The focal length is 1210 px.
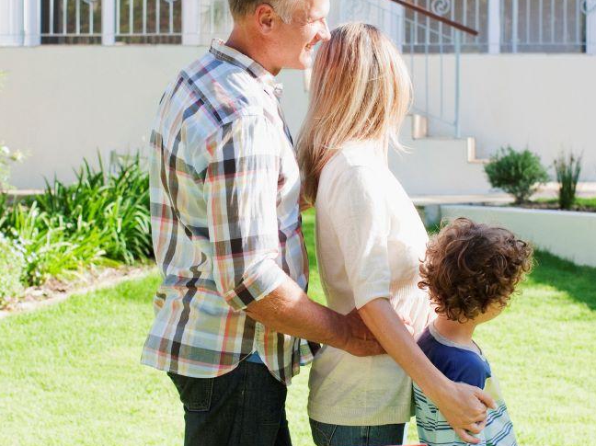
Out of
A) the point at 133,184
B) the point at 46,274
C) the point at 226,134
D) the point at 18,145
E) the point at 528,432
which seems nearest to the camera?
the point at 226,134

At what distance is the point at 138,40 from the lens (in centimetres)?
1576

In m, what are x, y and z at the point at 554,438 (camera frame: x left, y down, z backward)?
(-1.16, 0.97, -5.46)

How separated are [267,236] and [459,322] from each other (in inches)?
19.7

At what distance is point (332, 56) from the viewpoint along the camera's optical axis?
2.74 m

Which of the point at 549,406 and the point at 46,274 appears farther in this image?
the point at 46,274

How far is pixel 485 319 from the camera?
109 inches

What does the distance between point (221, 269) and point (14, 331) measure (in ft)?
16.6

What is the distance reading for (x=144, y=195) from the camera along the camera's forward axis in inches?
392

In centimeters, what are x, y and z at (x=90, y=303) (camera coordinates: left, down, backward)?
(136, 53, -797)

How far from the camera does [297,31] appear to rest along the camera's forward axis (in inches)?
104

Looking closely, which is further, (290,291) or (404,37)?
(404,37)

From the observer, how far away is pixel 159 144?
2.72m

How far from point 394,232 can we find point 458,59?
415 inches

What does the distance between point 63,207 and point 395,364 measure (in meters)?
7.46

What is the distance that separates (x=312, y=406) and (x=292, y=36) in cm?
87

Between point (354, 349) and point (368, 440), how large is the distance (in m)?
0.24

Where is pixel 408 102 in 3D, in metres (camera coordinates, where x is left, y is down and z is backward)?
(-0.26, -0.28, -2.84)

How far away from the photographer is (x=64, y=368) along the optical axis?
6.66m

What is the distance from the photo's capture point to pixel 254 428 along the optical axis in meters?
2.74

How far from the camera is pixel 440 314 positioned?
2.75 meters

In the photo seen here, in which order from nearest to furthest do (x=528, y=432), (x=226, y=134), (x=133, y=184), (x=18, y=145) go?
(x=226, y=134)
(x=528, y=432)
(x=133, y=184)
(x=18, y=145)

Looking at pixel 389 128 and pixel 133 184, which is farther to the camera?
pixel 133 184
